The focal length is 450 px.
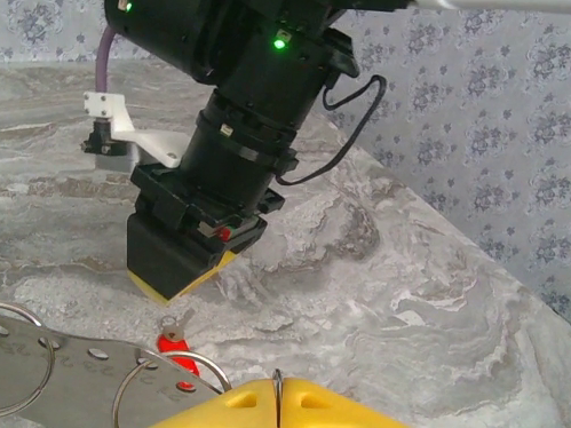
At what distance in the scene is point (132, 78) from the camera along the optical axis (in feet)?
1.985

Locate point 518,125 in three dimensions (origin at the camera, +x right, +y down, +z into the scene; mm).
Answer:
(331, -125, 653)

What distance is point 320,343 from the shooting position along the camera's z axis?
0.401 meters

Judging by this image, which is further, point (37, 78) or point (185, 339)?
point (37, 78)

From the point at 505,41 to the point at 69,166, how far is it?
1.927 feet

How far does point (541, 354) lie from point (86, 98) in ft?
1.773

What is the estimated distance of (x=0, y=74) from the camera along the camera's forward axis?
0.499 meters

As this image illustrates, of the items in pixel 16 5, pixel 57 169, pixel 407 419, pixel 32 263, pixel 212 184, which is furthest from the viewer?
pixel 16 5

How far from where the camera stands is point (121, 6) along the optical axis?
0.807 ft

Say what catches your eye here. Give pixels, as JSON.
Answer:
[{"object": "keyring", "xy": [24, 366]}]

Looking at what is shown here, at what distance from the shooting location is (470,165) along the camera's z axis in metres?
0.708

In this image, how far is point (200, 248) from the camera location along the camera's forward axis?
264 mm

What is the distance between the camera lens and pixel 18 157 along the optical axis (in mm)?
420

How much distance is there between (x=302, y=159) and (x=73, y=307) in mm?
375

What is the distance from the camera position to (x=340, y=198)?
1.935 feet

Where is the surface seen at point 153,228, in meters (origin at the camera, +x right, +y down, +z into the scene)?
(-0.080, 0.009, 0.271)

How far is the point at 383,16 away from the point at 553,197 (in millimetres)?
379

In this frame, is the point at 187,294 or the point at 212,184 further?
the point at 187,294
